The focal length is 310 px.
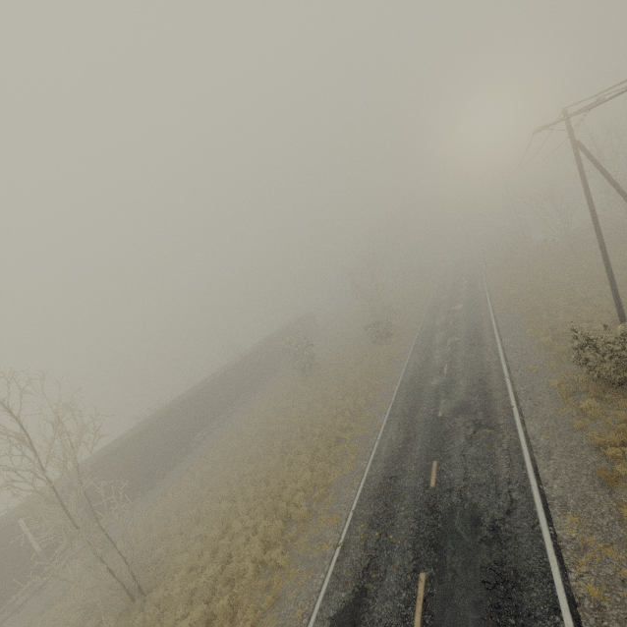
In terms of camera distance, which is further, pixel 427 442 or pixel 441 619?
pixel 427 442

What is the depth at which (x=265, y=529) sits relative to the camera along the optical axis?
16060 mm

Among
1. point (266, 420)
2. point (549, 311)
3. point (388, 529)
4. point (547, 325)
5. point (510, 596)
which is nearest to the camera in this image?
point (510, 596)

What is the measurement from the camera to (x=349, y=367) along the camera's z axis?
33240mm

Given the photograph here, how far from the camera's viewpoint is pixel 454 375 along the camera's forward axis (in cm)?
2096

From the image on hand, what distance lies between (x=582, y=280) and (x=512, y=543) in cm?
2516

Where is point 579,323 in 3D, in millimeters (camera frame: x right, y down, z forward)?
(16673, 680, 19714)

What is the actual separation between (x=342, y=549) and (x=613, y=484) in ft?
31.2

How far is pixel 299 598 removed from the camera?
1151 cm

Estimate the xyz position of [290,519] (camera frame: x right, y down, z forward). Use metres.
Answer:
(-1.16, 10.43, 15.87)

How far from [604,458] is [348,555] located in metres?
9.92

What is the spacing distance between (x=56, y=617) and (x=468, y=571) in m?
21.6

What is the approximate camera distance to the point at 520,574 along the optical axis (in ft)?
29.0

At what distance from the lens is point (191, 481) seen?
25.0 m

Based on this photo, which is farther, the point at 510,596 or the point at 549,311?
the point at 549,311

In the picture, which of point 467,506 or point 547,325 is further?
point 547,325

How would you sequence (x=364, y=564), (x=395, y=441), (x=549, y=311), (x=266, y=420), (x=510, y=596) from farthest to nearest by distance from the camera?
(x=266, y=420) → (x=549, y=311) → (x=395, y=441) → (x=364, y=564) → (x=510, y=596)

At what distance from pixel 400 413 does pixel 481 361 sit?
675 centimetres

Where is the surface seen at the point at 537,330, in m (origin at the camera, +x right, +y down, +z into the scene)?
(15.50, 1.23, 21.79)

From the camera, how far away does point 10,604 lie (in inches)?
761

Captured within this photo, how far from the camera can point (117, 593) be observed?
16353 mm

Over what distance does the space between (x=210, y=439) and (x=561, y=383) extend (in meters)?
29.4
